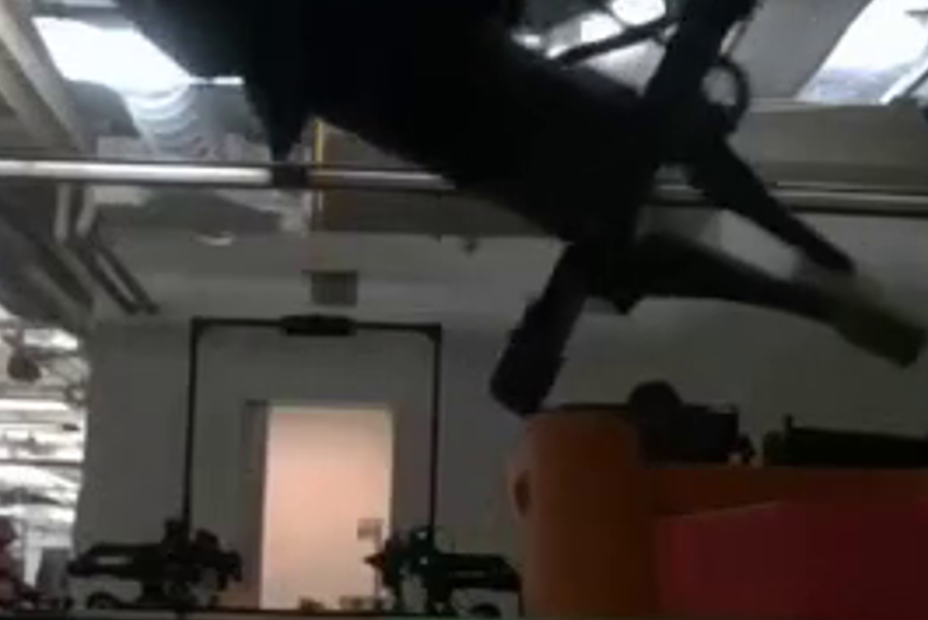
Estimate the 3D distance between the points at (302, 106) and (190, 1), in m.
0.051
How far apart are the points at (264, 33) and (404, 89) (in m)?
0.067
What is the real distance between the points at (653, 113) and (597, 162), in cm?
3.2
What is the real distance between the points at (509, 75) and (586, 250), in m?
0.070
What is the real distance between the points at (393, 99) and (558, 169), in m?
0.062
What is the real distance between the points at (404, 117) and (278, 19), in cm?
6.9
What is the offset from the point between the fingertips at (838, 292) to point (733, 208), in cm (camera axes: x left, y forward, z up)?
4.5, -2.4, 2.4
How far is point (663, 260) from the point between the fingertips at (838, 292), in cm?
7.0
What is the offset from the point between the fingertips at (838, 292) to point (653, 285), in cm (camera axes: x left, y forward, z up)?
7.0, -1.4, 0.0
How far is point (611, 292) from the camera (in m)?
0.408
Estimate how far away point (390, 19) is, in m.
0.390
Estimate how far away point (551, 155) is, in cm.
38.9
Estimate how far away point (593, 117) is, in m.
0.387
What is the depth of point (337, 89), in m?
0.401
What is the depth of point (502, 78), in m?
0.384
